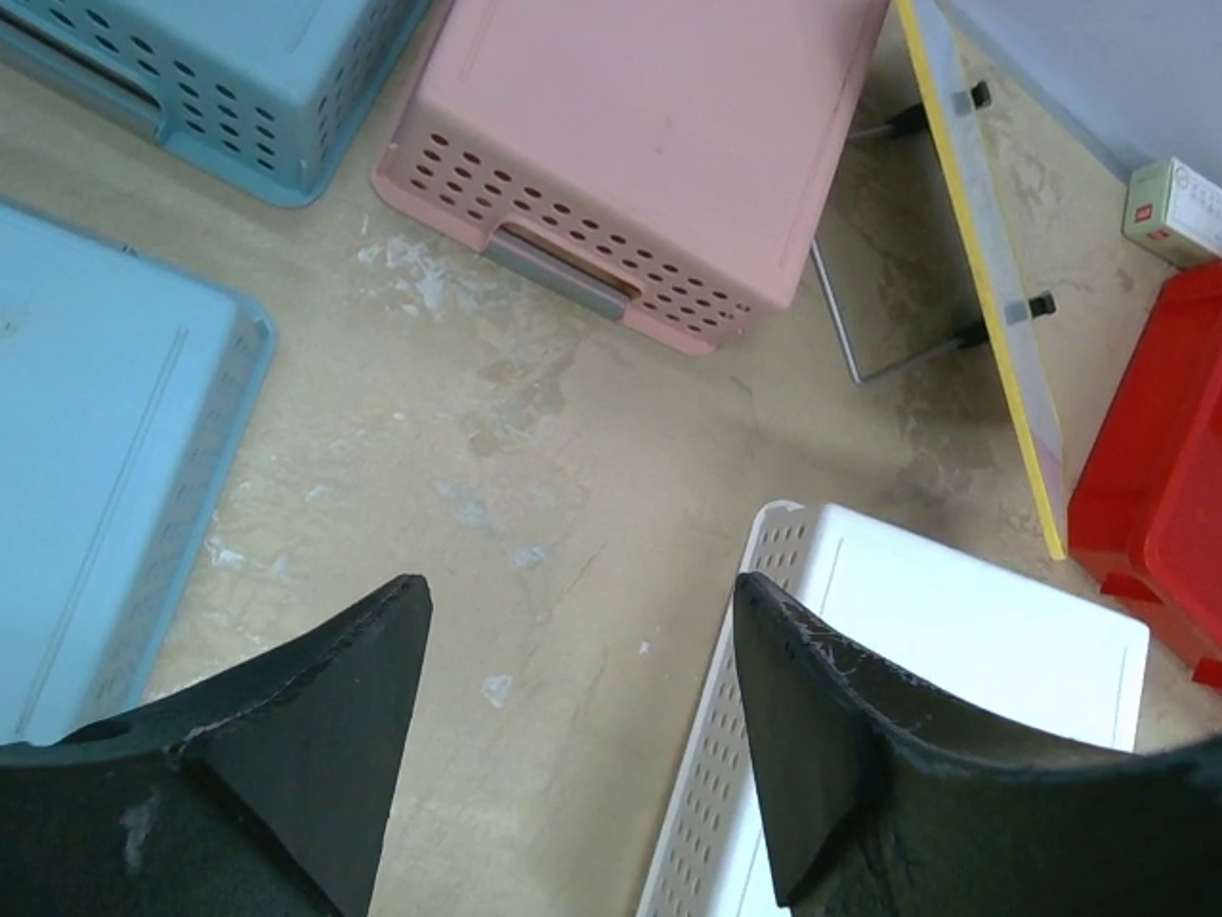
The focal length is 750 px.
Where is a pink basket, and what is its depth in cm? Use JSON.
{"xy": [652, 144], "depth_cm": 32.5}
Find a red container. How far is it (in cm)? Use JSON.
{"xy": [1148, 497], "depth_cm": 49.7}
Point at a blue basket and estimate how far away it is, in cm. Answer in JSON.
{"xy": [256, 90], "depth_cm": 26.5}
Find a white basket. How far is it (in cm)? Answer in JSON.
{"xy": [884, 583], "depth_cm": 36.5}
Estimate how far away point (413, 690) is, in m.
0.133
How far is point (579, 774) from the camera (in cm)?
40.2
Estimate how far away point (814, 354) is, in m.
0.466
